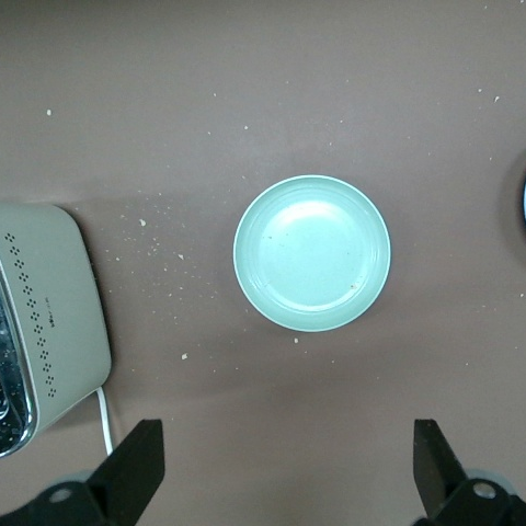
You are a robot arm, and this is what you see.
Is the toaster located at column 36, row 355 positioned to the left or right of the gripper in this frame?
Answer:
left
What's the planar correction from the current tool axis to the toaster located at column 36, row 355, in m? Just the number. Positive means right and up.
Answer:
(-0.259, -0.043)
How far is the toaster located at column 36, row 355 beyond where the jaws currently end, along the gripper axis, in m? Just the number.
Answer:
0.237
